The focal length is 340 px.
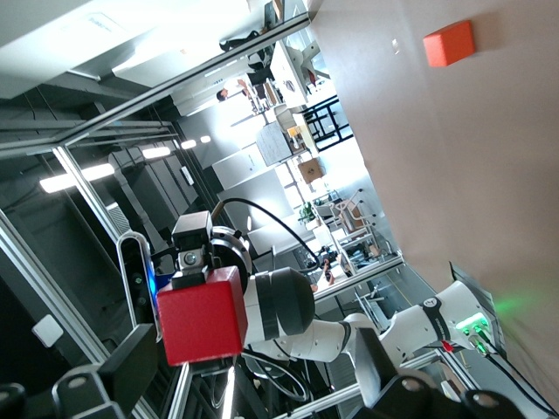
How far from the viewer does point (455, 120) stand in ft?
2.167

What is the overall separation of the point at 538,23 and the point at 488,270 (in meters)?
0.582

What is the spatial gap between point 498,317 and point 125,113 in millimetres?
1491

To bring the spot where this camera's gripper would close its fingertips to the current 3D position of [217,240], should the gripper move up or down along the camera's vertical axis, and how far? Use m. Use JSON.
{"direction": "up", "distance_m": 0.027}

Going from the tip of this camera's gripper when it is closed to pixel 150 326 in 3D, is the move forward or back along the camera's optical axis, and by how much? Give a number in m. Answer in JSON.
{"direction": "back", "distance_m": 0.019}

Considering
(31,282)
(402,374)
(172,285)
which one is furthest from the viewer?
(31,282)

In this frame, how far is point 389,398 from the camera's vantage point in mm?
99

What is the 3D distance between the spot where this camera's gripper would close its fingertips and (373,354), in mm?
61

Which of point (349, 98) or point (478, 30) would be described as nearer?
point (478, 30)

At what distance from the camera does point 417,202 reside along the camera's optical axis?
1098 mm

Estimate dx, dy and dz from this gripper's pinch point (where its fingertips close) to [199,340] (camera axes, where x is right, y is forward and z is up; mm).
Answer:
(-43, 58, -25)

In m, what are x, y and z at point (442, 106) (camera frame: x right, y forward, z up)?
(0.327, 0.684, 0.212)

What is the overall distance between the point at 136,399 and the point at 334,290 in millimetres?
1621

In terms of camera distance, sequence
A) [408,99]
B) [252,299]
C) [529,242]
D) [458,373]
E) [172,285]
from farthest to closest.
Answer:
[458,373]
[408,99]
[529,242]
[252,299]
[172,285]

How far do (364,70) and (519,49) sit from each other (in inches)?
24.41

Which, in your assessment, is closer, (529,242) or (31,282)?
(529,242)

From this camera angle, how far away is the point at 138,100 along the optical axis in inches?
53.73

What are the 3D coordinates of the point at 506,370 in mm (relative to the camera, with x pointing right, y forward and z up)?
(608, 907, -433)

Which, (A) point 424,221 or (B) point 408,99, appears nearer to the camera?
(B) point 408,99

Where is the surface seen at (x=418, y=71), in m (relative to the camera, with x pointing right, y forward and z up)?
(0.291, 0.712, 0.297)

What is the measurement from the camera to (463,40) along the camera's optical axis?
514 mm

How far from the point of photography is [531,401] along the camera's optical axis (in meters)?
0.864

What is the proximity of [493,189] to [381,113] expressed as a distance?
49.8 centimetres

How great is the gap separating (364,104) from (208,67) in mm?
643

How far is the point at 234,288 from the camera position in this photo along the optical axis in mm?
232

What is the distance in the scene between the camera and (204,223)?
10.49 inches

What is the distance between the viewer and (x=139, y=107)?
1389 millimetres
